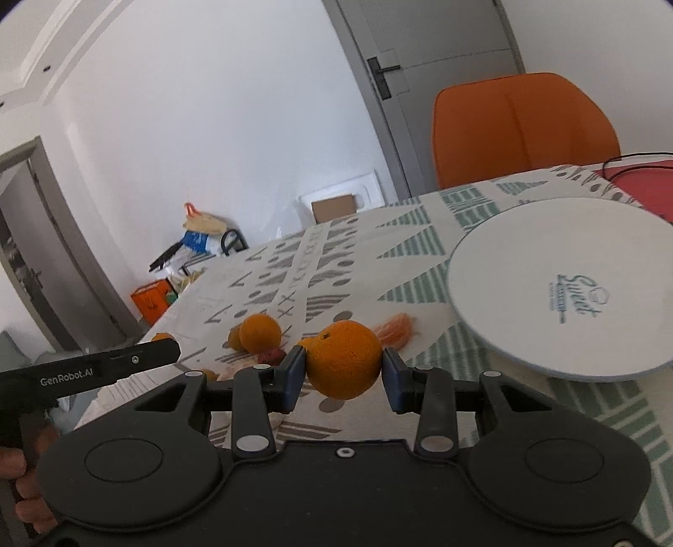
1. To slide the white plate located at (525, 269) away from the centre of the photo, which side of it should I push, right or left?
left
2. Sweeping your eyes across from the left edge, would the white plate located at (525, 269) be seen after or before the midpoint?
after
